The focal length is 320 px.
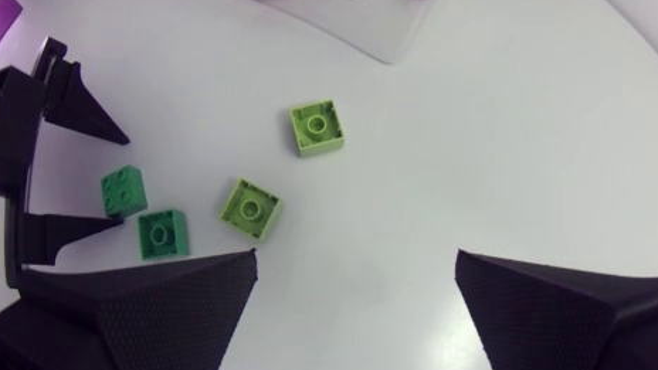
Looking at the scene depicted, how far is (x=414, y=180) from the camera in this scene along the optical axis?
23.3cm

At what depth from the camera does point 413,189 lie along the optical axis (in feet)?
0.759

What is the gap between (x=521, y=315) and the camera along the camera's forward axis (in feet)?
0.202

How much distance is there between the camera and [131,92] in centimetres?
24.6

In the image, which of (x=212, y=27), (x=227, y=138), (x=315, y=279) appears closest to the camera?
(x=315, y=279)

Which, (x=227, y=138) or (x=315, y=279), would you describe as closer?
(x=315, y=279)

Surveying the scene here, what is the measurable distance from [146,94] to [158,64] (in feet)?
0.103

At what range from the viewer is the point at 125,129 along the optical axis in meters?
0.238

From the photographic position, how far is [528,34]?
27.3 cm

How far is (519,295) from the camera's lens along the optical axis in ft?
0.207

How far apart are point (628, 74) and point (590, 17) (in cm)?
9.8

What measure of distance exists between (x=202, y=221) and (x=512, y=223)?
23.9 cm

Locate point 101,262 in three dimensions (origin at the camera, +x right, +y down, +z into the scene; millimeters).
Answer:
(-189, 65, 212)

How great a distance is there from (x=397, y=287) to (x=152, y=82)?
0.870 ft

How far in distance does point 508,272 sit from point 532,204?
0.668 feet

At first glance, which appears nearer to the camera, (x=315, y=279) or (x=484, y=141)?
(x=315, y=279)

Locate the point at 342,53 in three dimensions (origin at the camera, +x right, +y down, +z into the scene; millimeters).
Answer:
(10, -112, 257)

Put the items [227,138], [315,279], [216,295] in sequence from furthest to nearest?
[227,138], [315,279], [216,295]

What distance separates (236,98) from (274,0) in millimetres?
108

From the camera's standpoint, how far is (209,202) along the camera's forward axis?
0.226 meters

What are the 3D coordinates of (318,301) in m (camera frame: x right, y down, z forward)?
(-0.008, 0.080, 0.212)

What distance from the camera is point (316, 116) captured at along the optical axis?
0.220m

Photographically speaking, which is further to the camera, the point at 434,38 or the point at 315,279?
the point at 434,38
